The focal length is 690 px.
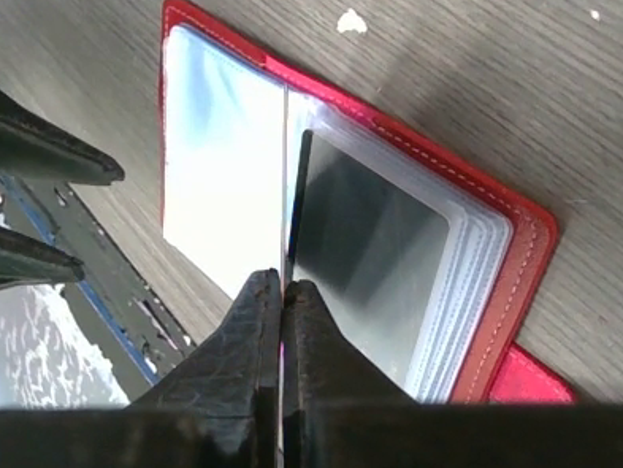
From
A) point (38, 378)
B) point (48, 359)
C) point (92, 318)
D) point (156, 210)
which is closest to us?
point (156, 210)

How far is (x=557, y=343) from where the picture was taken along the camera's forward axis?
0.172m

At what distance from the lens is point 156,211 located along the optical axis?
12.20 inches

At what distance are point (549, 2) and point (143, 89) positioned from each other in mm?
182

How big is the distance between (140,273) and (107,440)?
32.9 cm

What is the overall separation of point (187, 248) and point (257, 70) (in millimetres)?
96

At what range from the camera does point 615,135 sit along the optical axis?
0.142 metres

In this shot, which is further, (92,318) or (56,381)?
(56,381)

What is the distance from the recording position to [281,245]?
0.232m

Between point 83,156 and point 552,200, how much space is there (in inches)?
6.56

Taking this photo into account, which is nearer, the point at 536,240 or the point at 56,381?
the point at 536,240

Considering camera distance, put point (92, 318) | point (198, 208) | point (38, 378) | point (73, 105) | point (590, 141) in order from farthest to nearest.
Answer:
point (38, 378) > point (92, 318) > point (73, 105) > point (198, 208) > point (590, 141)

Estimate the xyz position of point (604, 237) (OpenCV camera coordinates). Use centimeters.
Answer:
(6.5, 0.1, 15.2)

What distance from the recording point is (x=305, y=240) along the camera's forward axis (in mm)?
220

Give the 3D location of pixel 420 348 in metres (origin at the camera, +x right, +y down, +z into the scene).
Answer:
(0.030, 0.032, 0.193)

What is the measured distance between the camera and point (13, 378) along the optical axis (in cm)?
64.7

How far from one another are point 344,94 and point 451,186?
42 mm

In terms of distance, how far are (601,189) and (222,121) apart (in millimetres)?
126

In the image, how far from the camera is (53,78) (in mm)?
346

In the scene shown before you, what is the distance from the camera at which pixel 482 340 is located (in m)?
0.180

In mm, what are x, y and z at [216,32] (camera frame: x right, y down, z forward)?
(-31, -66, 223)

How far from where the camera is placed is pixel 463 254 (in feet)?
0.564

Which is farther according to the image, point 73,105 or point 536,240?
point 73,105
